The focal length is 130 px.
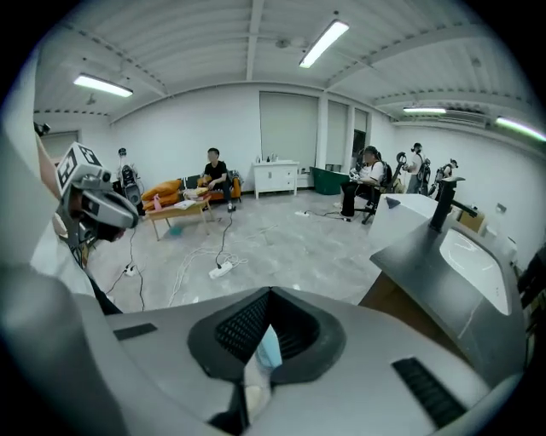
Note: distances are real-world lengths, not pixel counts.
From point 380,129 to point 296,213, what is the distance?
158.44 inches

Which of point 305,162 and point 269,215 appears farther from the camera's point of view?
point 305,162

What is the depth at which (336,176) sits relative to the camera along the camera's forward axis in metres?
2.687

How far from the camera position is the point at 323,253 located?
125.0 centimetres

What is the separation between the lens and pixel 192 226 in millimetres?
1843

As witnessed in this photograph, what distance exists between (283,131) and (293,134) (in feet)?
0.800

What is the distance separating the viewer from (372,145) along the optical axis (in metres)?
2.966

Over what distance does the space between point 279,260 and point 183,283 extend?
35.50 inches

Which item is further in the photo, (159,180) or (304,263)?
(159,180)

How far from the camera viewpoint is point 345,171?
11.144ft

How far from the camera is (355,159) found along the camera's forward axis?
3.338 metres

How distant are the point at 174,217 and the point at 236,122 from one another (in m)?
2.352

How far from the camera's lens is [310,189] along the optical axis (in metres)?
3.397

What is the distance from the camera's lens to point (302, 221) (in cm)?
183.4

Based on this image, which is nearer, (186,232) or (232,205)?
(186,232)

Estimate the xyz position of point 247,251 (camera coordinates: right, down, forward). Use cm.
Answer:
(-27.5, 27.9, 132.4)

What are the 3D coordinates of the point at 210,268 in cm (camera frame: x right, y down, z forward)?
(-60.1, 41.2, 111.7)
